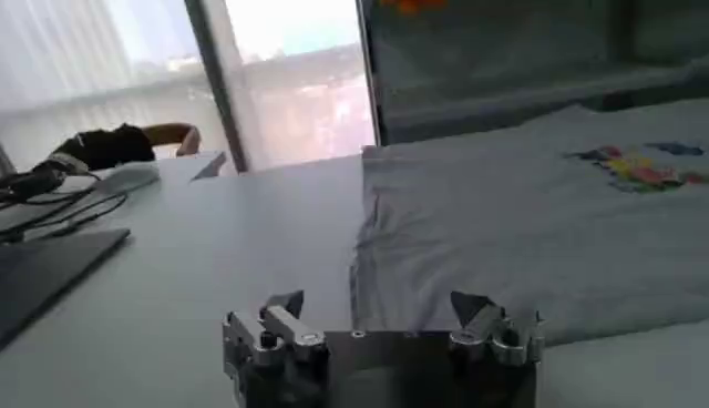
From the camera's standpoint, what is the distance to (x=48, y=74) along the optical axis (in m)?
1.690

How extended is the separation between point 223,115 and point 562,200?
1.639 m

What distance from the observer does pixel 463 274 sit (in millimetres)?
279

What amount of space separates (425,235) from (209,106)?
1.661 m

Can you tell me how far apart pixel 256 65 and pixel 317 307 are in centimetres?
158.1

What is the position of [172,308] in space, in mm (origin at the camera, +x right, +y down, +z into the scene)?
(-153, 83, 303)

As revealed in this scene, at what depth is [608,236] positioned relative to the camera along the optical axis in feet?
0.949

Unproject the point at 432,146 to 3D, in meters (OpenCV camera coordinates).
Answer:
(0.121, -0.097, 0.575)

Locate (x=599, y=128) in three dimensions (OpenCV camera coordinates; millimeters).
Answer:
(353, -116, 524)

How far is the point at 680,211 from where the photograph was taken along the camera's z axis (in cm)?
30.6

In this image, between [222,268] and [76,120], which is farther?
[76,120]

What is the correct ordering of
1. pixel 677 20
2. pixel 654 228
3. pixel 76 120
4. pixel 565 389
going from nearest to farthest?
1. pixel 565 389
2. pixel 654 228
3. pixel 677 20
4. pixel 76 120

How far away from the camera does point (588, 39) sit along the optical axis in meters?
1.354

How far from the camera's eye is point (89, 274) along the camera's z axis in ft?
1.250

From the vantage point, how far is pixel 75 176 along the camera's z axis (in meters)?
0.785

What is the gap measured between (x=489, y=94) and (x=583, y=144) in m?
0.737

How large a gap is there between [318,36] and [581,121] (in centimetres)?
125.9

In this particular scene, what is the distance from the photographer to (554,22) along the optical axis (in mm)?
1333

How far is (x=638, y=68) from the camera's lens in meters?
1.159

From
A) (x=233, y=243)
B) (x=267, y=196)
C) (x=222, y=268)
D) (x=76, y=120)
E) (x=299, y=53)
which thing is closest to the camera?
(x=222, y=268)

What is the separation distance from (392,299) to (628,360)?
0.460ft

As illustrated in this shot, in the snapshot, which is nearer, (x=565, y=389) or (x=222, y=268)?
(x=565, y=389)

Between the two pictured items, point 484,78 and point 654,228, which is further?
point 484,78
